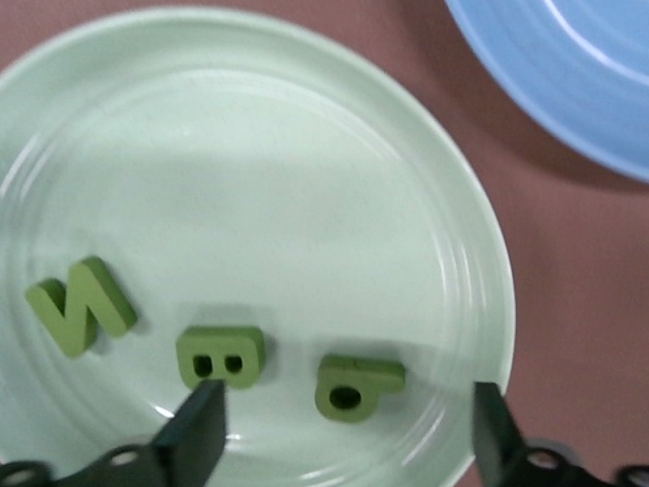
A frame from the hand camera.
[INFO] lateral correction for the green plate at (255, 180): 3.3 cm to the left.
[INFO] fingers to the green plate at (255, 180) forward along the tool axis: 1.8 cm.
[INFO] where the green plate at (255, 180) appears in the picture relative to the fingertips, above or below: Above.
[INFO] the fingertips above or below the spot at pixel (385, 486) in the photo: Above.
